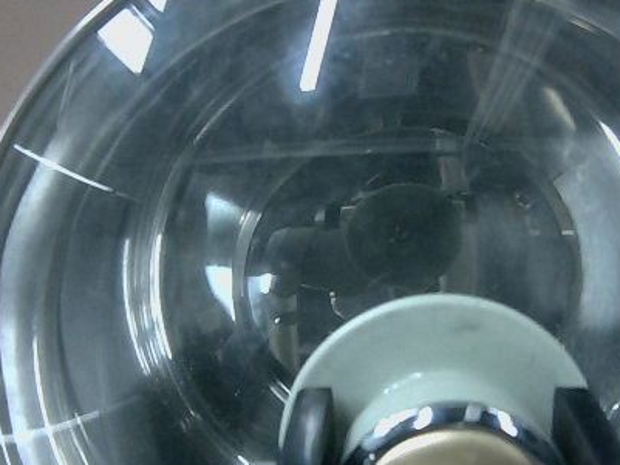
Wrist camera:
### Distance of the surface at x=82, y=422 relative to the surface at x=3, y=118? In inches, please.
6.5

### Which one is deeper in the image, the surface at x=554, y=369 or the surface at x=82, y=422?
surface at x=82, y=422

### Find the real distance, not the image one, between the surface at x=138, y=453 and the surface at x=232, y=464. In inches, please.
1.2

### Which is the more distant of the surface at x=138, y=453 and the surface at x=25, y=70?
surface at x=25, y=70

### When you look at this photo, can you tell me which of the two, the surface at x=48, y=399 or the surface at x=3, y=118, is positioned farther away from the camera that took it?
surface at x=3, y=118

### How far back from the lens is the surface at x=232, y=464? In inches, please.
8.9

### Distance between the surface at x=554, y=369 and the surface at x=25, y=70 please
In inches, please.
10.0

